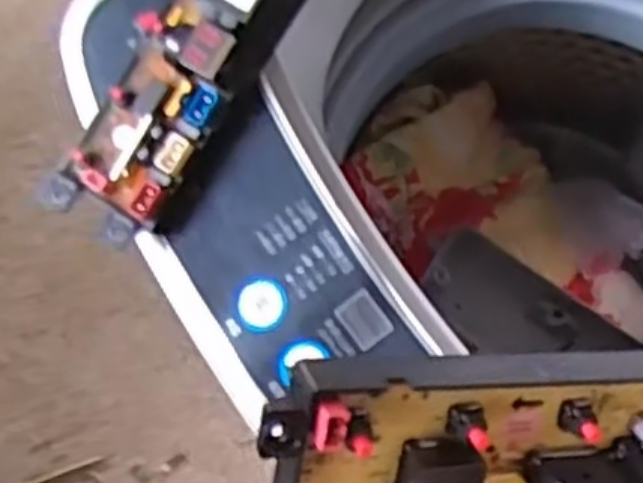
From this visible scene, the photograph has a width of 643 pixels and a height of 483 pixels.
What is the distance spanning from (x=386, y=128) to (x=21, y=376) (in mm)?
657

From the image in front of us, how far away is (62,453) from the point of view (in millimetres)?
1212

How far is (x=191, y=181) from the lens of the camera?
45.5 centimetres

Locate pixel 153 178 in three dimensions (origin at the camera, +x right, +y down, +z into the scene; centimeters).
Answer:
(-7.4, -2.8, 43.8)

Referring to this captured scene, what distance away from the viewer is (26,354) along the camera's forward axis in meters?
1.209

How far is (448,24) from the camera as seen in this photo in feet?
1.890

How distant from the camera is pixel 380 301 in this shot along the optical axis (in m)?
0.424

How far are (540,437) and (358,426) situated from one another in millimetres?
62

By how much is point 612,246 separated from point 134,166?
0.495 m

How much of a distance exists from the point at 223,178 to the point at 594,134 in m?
0.477

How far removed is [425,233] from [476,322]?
0.290 feet

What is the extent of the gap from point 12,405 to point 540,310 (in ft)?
2.287

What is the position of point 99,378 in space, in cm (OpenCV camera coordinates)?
(-28.4, 17.8, 127.0)

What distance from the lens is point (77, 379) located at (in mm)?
1250

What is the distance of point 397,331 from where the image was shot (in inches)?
16.65

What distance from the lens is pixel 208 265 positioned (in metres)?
0.443

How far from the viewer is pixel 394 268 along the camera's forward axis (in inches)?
17.06

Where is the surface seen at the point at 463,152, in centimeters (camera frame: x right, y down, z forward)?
(11.5, -7.1, 77.3)
